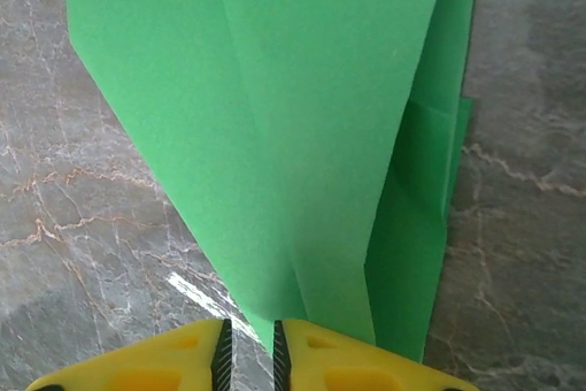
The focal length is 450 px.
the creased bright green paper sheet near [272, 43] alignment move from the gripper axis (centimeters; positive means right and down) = [0.3, -5.7]
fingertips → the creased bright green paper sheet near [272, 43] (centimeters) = 5.9
